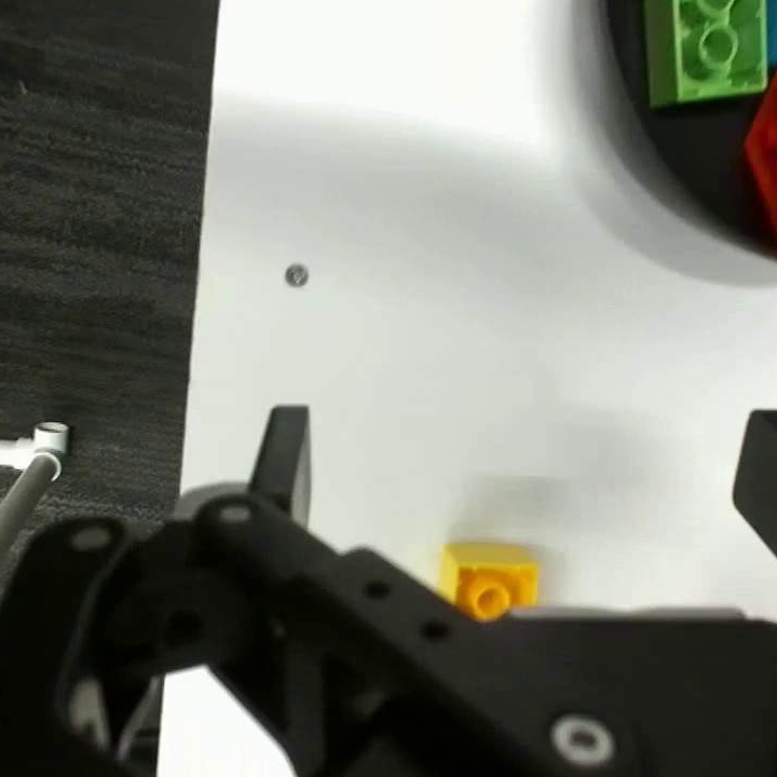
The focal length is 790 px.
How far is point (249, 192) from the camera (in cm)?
26.5
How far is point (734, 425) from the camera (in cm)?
31.2
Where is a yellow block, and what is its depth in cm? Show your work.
Pixel: (491, 577)
Edges: (439, 581), (539, 581)
Size in the image = 539 - 439 = 100 px
Physical size ≈ 3.6 cm
Distance from the camera = focal length · physical size / size in the image = 790 · 3.6 / 100 = 28.4 cm
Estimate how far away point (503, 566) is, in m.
0.282
